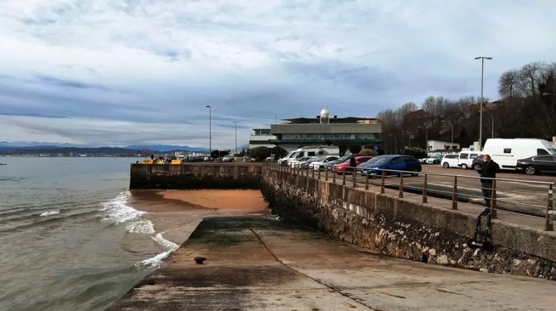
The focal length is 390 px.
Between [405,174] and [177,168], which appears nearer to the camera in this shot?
[405,174]

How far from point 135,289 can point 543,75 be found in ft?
286

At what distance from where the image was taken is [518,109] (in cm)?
7600

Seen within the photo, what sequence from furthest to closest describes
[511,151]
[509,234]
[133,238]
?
[511,151] > [133,238] > [509,234]

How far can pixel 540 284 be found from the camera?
5.80 meters

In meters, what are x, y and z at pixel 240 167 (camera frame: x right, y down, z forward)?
(-4.54, 1.48, 46.72)

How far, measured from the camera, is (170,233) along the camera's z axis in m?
18.6

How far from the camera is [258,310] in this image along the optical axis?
5.12 metres

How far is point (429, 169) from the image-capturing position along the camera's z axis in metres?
35.9

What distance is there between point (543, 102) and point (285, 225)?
6761cm

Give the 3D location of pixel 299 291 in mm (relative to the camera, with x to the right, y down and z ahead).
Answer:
(343, 2159, 6199)

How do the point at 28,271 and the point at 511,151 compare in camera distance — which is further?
the point at 511,151

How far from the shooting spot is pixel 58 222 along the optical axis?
22.8 m

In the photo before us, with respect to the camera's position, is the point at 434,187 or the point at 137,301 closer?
the point at 137,301

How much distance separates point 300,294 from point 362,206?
7892 mm

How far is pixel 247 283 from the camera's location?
23.0 ft

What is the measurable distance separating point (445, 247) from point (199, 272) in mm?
5443

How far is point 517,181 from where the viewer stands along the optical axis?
22.5ft

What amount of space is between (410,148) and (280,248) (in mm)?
61265

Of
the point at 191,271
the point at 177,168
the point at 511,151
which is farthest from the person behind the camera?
the point at 177,168

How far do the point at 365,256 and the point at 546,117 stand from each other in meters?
70.4

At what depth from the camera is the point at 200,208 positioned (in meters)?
29.4

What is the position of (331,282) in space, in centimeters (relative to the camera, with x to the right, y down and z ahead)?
(96, 227, 698)
